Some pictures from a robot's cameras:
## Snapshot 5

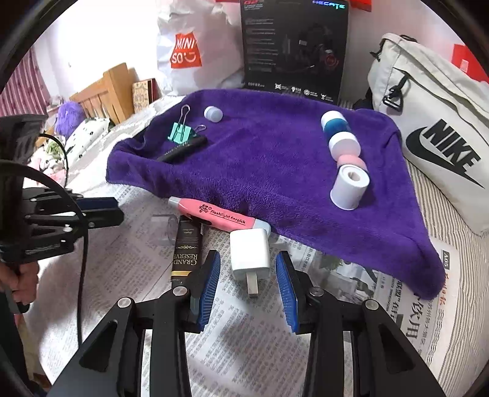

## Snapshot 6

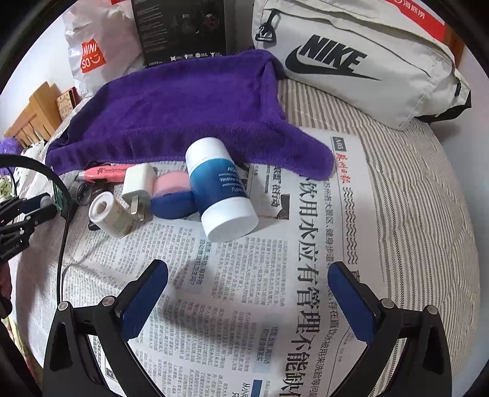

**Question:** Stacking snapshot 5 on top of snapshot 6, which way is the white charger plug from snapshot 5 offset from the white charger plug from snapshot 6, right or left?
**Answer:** right

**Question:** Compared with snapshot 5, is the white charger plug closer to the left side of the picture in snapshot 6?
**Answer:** yes

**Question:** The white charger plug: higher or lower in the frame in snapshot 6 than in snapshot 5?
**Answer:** higher

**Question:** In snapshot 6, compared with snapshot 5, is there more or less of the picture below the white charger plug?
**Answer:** more

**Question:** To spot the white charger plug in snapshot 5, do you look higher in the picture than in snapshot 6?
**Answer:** no

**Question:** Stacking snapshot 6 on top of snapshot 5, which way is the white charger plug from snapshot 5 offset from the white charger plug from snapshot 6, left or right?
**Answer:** right

